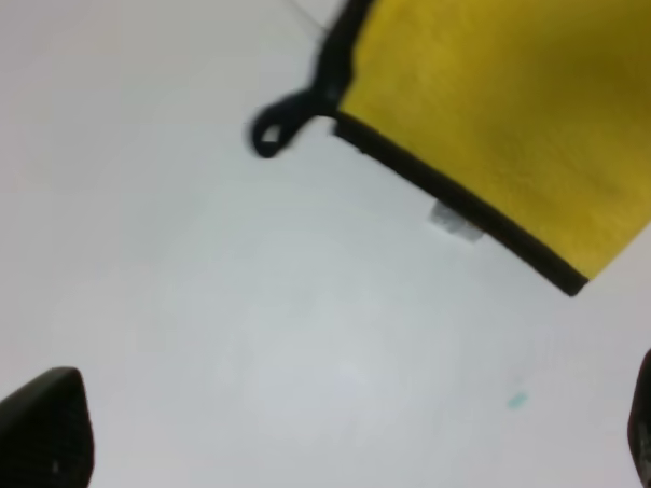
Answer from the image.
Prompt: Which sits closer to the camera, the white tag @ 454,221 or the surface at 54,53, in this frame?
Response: The white tag @ 454,221.

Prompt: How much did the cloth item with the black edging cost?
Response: I can't tell its price from the photo.

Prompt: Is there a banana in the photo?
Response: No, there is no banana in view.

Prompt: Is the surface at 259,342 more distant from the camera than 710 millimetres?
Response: No.

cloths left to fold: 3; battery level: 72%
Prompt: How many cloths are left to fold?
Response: There are 3 cloths left to fold.

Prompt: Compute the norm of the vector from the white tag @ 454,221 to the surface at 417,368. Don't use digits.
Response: Seventy-four millimetres.

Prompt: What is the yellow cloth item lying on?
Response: It is lying on a white surface.

